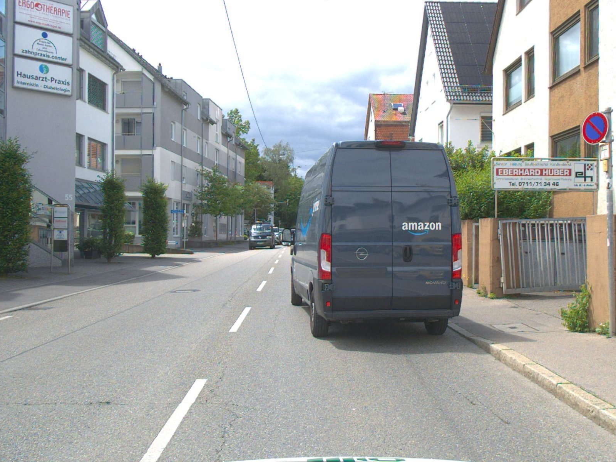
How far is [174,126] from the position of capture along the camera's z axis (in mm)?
48472

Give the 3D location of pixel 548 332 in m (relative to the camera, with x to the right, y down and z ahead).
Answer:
(3.43, 1.38, 8.78)

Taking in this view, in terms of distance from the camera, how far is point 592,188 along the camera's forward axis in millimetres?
15131

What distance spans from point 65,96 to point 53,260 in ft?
18.7

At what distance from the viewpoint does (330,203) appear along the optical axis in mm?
8103

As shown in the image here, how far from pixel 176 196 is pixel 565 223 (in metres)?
38.5

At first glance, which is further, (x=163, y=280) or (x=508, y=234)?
(x=163, y=280)

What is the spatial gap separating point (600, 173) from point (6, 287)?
15.0 m

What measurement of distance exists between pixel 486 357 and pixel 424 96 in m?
30.2

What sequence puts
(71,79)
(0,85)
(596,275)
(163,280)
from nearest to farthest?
(596,275) < (163,280) < (71,79) < (0,85)

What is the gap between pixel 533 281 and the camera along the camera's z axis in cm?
1450

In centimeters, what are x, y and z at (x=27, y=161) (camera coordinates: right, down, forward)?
(-984, -233, 2209)

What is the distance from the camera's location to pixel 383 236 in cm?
819

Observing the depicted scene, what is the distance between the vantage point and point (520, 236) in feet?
44.2

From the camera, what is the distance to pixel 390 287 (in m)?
8.19

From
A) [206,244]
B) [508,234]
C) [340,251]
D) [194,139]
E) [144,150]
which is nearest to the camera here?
[340,251]

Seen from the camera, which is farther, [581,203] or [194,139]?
[194,139]

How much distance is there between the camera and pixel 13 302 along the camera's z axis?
1313cm

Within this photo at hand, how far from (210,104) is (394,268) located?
53.5 metres

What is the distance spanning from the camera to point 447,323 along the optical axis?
8.88m

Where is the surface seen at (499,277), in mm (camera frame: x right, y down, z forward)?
(4189, 962, 13519)

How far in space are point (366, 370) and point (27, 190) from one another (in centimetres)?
1552

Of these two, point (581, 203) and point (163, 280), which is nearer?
point (581, 203)
